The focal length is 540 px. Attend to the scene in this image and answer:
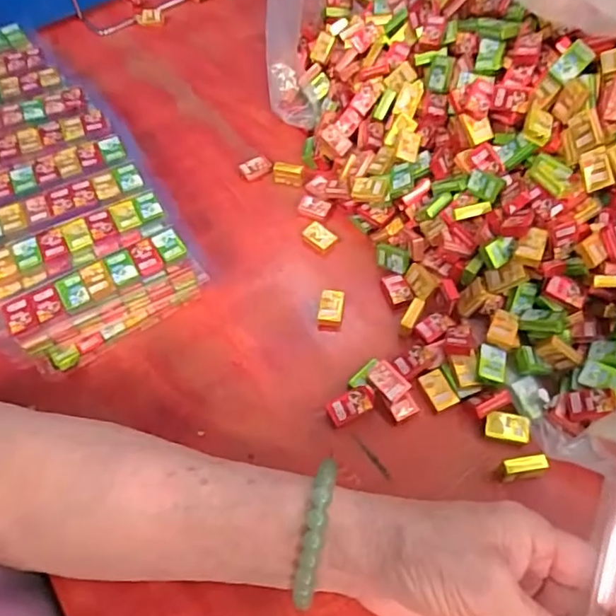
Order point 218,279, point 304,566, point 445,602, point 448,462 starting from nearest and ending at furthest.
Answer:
point 445,602 → point 304,566 → point 448,462 → point 218,279

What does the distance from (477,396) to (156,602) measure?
0.716 ft

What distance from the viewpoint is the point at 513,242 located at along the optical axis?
1.143 ft

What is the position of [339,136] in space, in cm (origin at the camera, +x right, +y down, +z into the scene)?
(2.7, -14.4, 44.7)

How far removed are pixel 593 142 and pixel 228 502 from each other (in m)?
0.304

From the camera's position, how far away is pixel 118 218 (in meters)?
0.390

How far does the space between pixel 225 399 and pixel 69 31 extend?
49.5cm

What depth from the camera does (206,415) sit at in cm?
35.0

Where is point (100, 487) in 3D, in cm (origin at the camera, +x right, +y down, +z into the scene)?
(-10.0, 8.6, 26.5)

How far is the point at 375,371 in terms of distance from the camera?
0.344 m

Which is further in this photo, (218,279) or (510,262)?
(218,279)

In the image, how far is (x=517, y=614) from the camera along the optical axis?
0.221 m

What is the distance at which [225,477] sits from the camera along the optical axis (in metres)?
0.272

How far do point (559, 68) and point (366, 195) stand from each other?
154mm

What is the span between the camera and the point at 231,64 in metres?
0.557

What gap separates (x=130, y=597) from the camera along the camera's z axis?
11.80 inches

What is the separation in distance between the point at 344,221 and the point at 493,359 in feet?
0.538

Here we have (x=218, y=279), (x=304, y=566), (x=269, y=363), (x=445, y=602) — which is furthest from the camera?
(x=218, y=279)

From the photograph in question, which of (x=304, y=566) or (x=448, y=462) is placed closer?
(x=304, y=566)

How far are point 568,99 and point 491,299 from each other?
5.60 inches

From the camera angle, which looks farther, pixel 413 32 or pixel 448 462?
pixel 413 32

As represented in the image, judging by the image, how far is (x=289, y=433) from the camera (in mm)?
345

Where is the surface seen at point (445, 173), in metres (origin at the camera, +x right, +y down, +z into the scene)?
(0.104, -0.102, 0.399)
